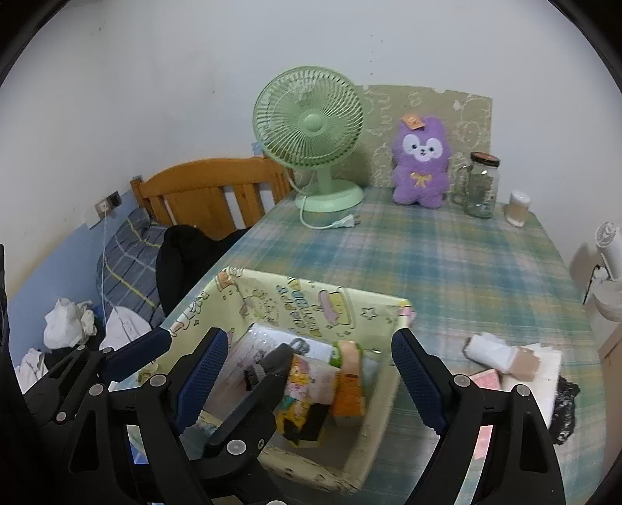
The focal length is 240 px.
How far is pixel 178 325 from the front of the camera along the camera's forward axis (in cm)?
20.1

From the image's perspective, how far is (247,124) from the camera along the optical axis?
623 millimetres

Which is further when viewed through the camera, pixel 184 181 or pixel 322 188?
pixel 184 181

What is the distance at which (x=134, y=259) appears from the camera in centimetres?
82.3

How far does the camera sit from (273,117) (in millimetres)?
379

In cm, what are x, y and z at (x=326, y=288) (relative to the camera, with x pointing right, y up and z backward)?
(1.6, -1.9, -21.1)

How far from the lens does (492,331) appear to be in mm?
235

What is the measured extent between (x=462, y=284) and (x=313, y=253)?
0.257 m

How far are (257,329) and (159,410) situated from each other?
24.2cm

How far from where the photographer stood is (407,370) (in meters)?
0.093

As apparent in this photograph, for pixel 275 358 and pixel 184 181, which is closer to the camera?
pixel 275 358

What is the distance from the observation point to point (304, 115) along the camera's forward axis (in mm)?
366

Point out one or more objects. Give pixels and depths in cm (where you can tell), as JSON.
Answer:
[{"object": "rolled white cloth", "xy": [490, 351], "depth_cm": 19.2}, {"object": "folded white cloth", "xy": [544, 373]}, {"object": "orange packet", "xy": [350, 384], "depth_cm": 17.0}, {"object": "yellow cartoon-print fabric box", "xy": [303, 306], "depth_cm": 23.4}]

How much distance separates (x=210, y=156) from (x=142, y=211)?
62.3 cm

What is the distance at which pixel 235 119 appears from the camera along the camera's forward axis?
2.041ft

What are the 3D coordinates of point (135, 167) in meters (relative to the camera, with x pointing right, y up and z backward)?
(-0.913, 0.525, -0.934)

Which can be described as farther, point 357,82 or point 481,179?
point 357,82

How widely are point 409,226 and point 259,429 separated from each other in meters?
0.453
